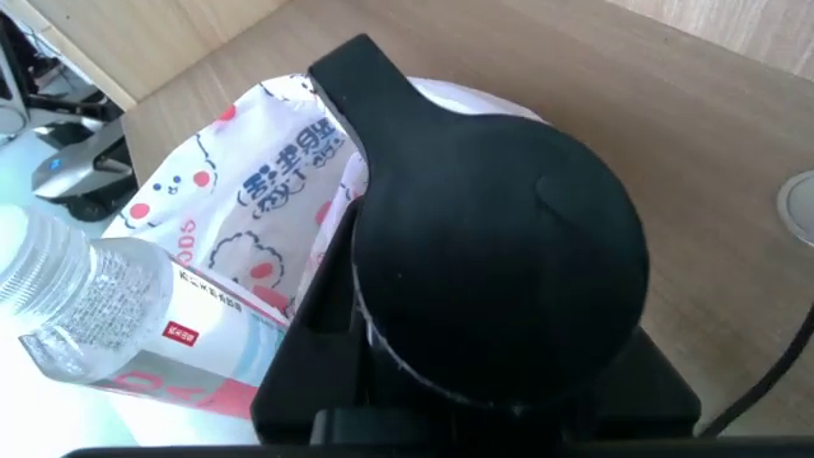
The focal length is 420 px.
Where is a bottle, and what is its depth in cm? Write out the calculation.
Position in the image: (131, 325)
Opposite edges: (109, 389), (149, 243)
Size in pixels = sqrt((149 - 109)^2 + (389 - 243)^2) = 151 px
Real size: about 5.7 cm
Distance from the camera = focal length * real size / size in pixels = 420 * 5.7 / 151 = 15.9 cm
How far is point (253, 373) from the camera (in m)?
0.206
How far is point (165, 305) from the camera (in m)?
0.156
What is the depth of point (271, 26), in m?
0.567
